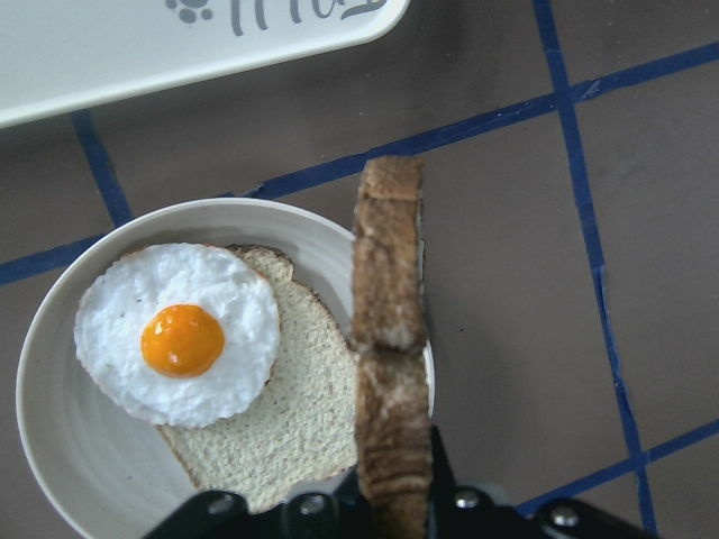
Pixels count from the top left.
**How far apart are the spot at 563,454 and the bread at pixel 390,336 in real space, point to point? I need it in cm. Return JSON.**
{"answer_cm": 26.6}

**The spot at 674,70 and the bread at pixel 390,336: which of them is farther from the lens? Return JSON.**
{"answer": "spot at 674,70"}

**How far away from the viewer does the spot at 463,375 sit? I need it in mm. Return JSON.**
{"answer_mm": 306}

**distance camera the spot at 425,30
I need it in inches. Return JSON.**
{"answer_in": 10.6}

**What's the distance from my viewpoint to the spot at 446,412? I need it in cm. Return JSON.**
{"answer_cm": 30.8}

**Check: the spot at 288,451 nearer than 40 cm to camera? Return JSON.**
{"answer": true}

